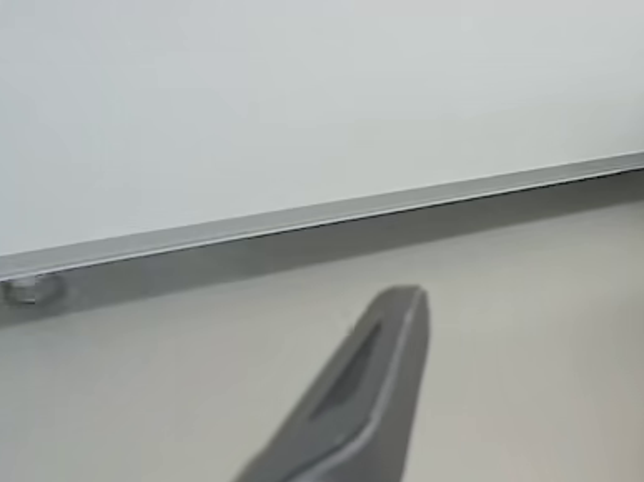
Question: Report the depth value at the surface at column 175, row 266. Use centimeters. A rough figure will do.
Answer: 69 centimeters.

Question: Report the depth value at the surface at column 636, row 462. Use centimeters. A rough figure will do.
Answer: 55 centimeters.

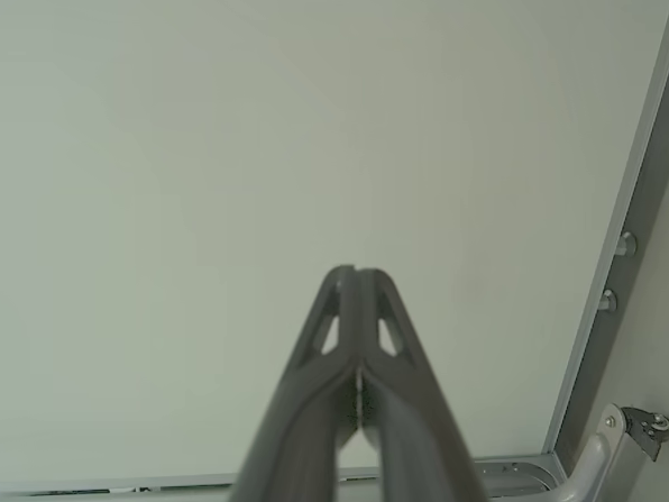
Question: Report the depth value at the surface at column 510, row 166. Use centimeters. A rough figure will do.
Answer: 67 centimeters.

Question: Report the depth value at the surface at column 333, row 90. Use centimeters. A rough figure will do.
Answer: 61 centimeters.

